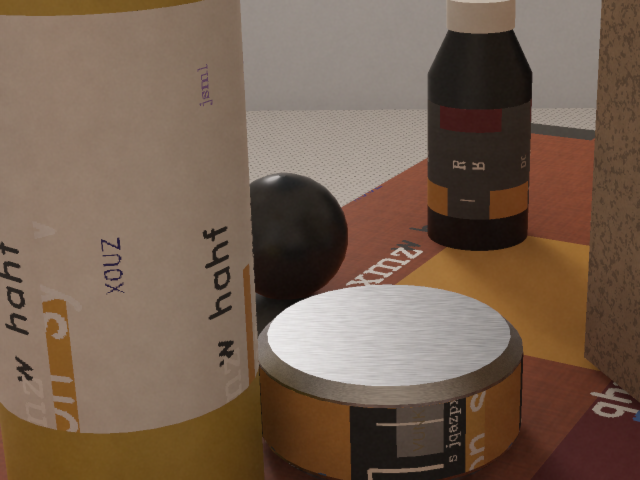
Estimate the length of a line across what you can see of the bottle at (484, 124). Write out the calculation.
Physical size ≈ 4.5 cm
Edge pixels: (427, 123), (530, 126)
Apparent size = √((530 − 427)² + (126 − 123)²) = 103 px
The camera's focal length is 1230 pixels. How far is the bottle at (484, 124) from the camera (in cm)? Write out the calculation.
Distance = focal length × physical size / apparent size = 1230 × 4.5 / 103 = 53.7 cm
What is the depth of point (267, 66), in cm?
402.5
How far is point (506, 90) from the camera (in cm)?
53.0
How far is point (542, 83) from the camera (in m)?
3.970
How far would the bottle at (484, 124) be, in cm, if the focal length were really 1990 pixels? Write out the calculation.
Distance = focal length × physical size / apparent size = 1990 × 4.5 / 103 = 86.9 cm
